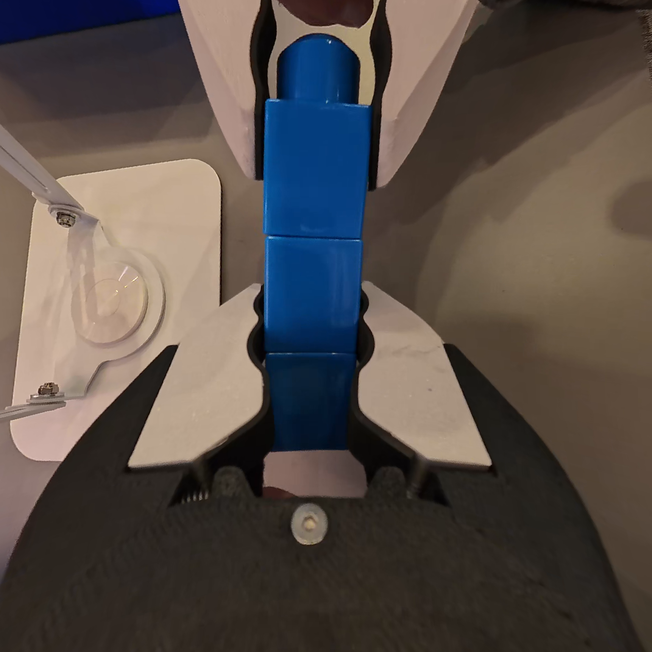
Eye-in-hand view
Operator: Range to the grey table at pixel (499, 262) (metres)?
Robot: 0.201 metres
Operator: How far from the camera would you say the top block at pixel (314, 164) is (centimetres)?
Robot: 8.7 centimetres
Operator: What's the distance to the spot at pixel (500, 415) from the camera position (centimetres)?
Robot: 7.4 centimetres
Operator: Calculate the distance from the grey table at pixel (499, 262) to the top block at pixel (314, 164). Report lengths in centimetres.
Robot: 16.3 centimetres
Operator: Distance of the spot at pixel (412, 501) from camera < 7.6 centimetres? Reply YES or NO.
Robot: YES
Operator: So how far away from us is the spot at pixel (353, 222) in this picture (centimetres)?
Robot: 9.3 centimetres
